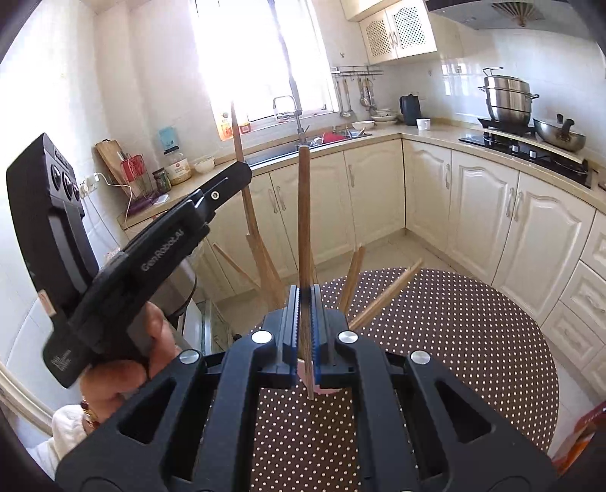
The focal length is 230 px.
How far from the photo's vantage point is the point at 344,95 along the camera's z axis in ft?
5.329

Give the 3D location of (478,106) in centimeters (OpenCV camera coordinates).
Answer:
(117.8, -88.1, 108.2)

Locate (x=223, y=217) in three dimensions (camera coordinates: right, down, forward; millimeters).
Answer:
(-423, -94, 1171)

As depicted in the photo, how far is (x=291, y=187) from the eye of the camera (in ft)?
3.968

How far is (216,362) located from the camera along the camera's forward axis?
7.4 cm

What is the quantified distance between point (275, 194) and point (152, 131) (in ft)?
3.457

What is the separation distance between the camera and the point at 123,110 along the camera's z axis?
3.543 ft

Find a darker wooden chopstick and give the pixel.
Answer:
(303,211)

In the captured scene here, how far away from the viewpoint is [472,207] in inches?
38.28

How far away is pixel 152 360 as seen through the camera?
101 millimetres

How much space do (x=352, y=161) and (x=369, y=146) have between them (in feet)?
0.487

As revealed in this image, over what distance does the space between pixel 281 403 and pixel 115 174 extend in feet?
4.185

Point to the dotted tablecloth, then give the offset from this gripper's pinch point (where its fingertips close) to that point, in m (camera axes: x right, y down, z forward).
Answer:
(454, 340), offset (0.242, 0.134, 0.168)

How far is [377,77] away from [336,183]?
1171 mm

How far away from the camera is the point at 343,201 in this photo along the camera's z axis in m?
1.351

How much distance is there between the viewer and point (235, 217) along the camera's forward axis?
3.900 feet

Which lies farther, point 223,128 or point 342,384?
point 223,128

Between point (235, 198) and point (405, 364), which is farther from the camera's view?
point (235, 198)
